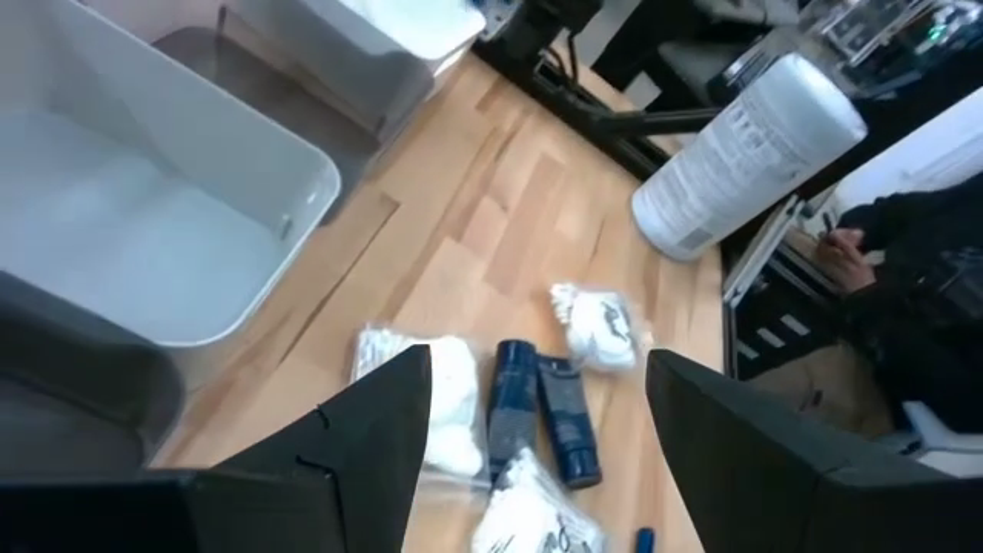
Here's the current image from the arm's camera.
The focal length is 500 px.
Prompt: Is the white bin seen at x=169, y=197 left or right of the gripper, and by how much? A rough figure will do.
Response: left: 21 centimeters

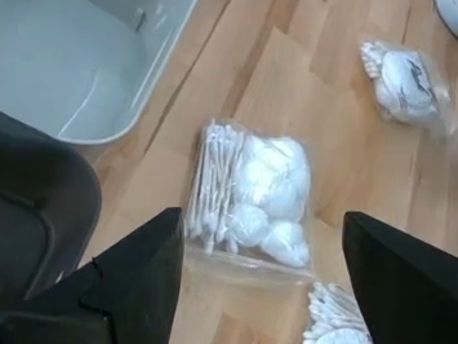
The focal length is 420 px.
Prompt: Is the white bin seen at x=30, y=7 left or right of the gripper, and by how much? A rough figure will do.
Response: left: 14 centimeters

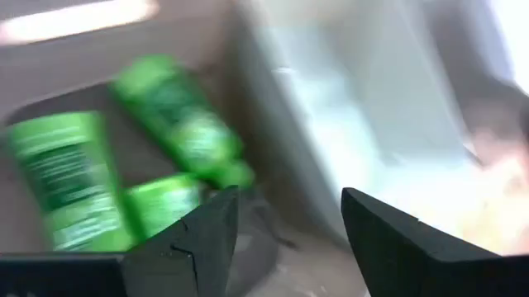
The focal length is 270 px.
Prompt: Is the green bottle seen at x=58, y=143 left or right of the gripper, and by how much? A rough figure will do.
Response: left: 11 centimeters

